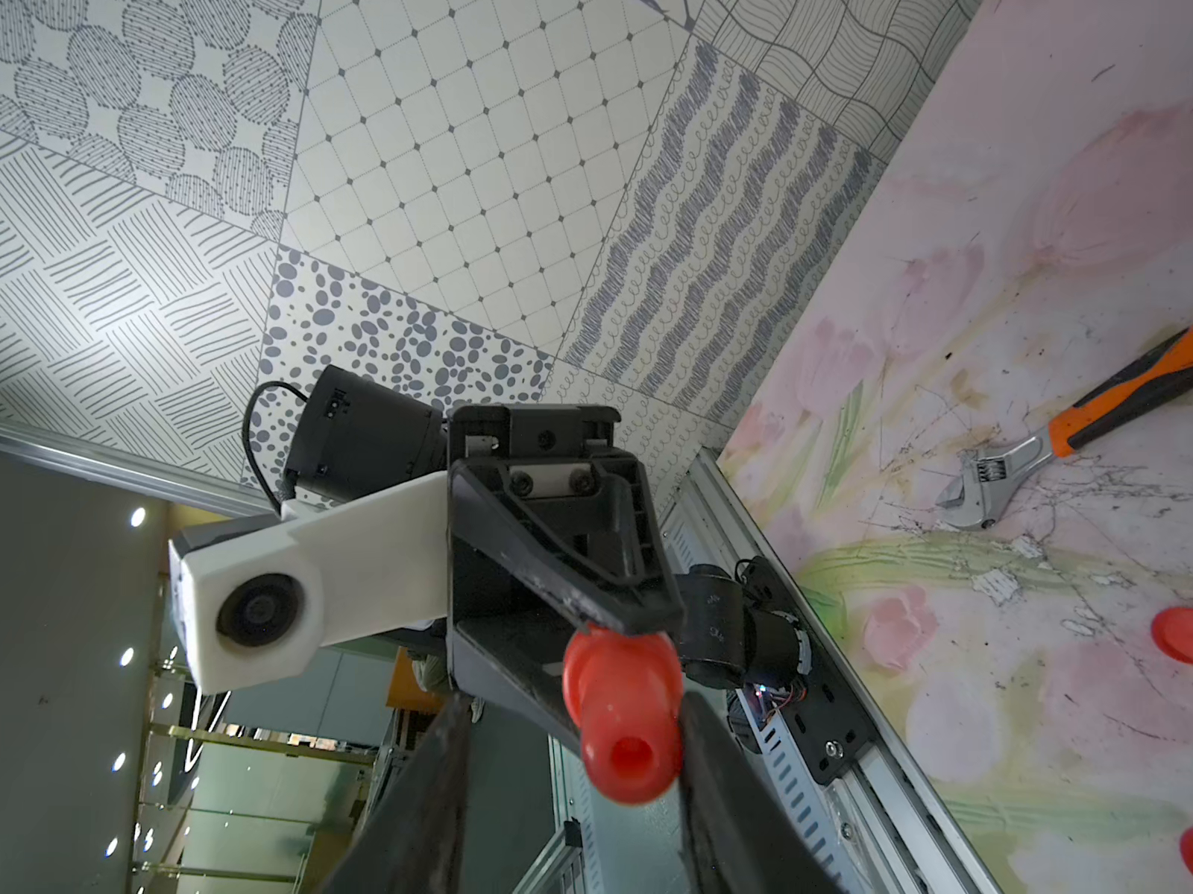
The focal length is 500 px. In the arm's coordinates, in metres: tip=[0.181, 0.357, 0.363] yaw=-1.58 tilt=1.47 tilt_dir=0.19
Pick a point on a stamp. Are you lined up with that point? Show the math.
Stamp: at (619, 720)
Where the gripper would land if it went straight down: (577, 724)
Offset right in the picture ≈ 0.010 m
Offset up in the picture ≈ -0.002 m
Picture right, in the arm's axes = (cos(yaw), sin(yaw)) = (cos(-1.58), sin(-1.58)) = (-0.009, -1.000)
Picture up, in the arm's axes = (-sin(yaw), cos(yaw)) = (1.000, -0.009)
Move = offset right × picture right + offset up × picture up = 0.010 × (-0.009, -1.000) + (-0.002) × (1.000, -0.009) = (-0.002, -0.010) m
Target = tip + move = (0.181, 0.357) + (-0.002, -0.010) = (0.179, 0.347) m
Distance to move = √((-0.002)² + (-0.010)²) = 0.010 m
Lined up (within 0.02 m)? 0.010 < 0.02, so yes
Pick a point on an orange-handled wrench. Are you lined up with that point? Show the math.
Orange-handled wrench: at (1097, 410)
Where the gripper would land if it went straight down: (577, 724)
Offset right in the picture ≈ 0.070 m
Offset up in the picture ≈ 0.210 m
Picture right, in the arm's axes = (cos(yaw), sin(yaw)) = (cos(-1.58), sin(-1.58)) = (-0.009, -1.000)
Picture up, in the arm's axes = (-sin(yaw), cos(yaw)) = (1.000, -0.009)
Move = offset right × picture right + offset up × picture up = 0.070 × (-0.009, -1.000) + 0.210 × (1.000, -0.009) = (0.209, -0.072) m
Target = tip + move = (0.181, 0.357) + (0.209, -0.072) = (0.390, 0.285) m
Distance to move = √(0.209² + (-0.072)²) = 0.221 m
Lined up (within 0.02 m)? 0.221 ≥ 0.02, so no
